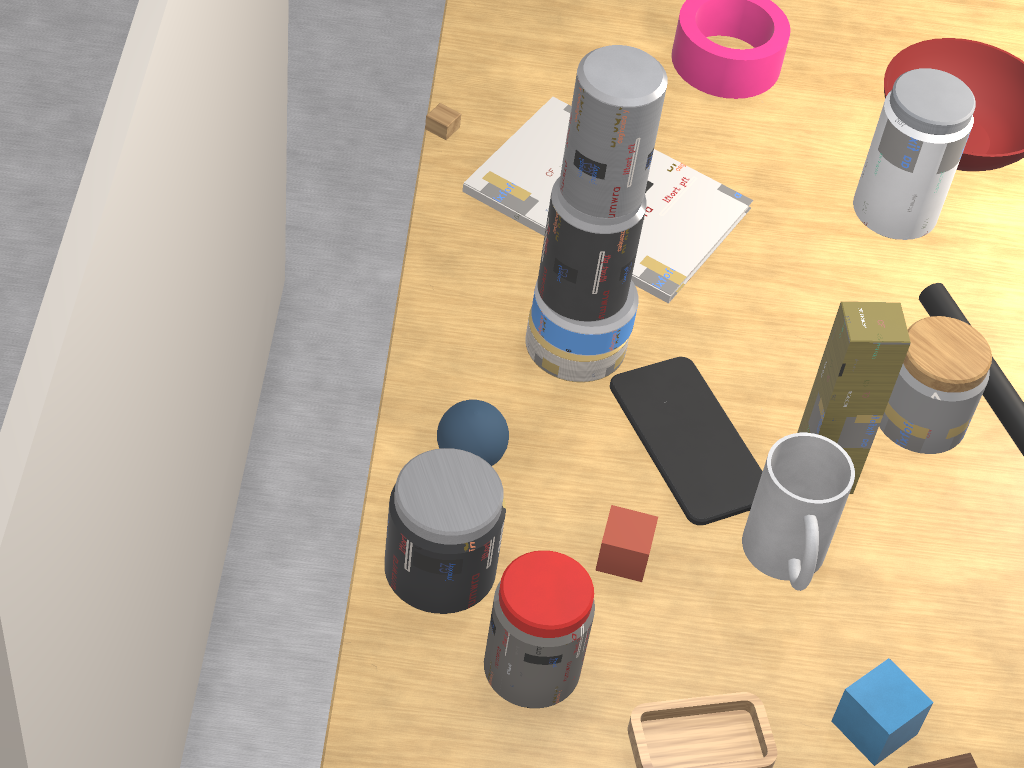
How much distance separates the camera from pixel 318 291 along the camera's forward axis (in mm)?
2510

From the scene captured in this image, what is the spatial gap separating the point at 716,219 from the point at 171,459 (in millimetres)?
525

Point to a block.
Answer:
(626, 543)

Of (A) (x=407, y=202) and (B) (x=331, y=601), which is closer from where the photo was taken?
(B) (x=331, y=601)

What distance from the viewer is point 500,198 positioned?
5.739 feet

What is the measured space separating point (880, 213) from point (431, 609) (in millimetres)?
579

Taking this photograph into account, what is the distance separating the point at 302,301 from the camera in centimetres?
249.7

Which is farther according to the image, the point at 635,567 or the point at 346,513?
the point at 346,513

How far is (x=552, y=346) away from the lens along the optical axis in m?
1.612

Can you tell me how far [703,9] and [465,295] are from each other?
420mm

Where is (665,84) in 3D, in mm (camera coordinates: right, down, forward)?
(111, -216, 1430)

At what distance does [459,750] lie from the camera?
4.609ft

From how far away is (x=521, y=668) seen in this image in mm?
1389

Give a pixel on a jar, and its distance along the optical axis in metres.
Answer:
(914, 154), 1.694 metres

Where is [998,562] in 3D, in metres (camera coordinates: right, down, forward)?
(0.383, 0.141, 1.558)

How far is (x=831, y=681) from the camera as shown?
1472 mm

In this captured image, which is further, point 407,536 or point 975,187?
point 975,187

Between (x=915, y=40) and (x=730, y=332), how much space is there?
0.458 metres

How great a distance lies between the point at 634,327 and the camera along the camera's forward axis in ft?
5.514
